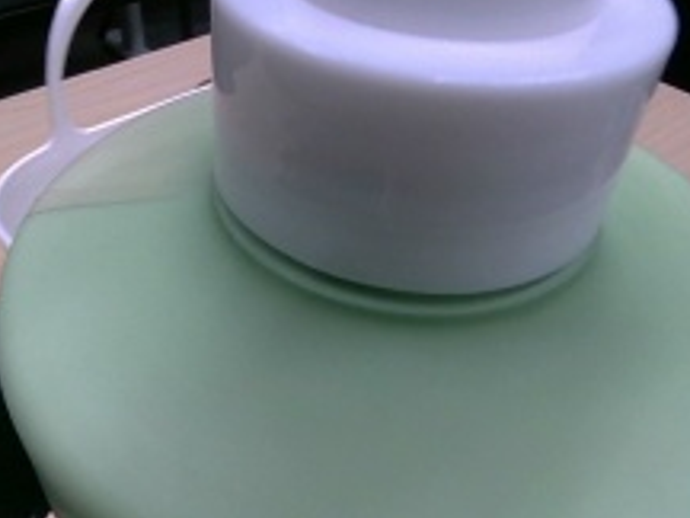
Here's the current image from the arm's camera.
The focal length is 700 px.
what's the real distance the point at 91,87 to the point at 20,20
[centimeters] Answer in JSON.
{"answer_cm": 78.3}
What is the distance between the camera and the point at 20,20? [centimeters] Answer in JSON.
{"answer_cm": 110.5}
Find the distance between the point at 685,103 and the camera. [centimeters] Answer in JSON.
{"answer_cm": 49.0}
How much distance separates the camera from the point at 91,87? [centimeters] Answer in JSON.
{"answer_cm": 46.1}
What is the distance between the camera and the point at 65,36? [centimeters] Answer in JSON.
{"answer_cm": 20.9}
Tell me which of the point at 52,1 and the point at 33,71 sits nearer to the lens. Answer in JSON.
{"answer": "point at 52,1"}
